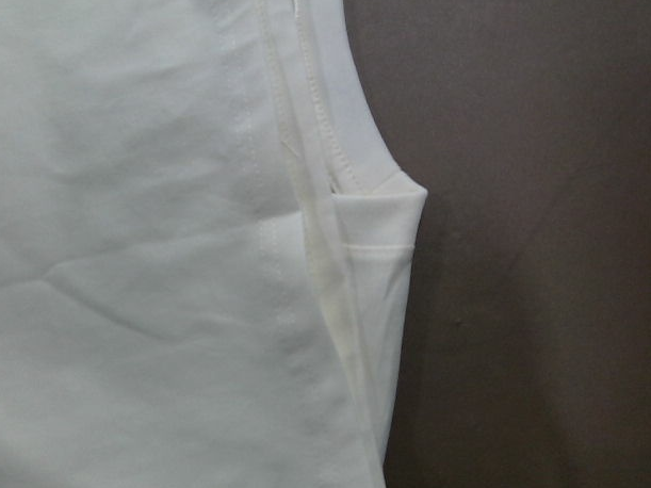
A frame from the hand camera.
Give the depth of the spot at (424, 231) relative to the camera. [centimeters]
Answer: 19.8 centimeters.
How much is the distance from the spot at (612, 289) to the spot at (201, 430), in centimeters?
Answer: 17.0 centimeters.
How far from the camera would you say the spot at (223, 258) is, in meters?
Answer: 0.202 meters.
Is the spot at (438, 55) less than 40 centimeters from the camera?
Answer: Yes.
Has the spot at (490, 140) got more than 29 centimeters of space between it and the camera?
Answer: No.
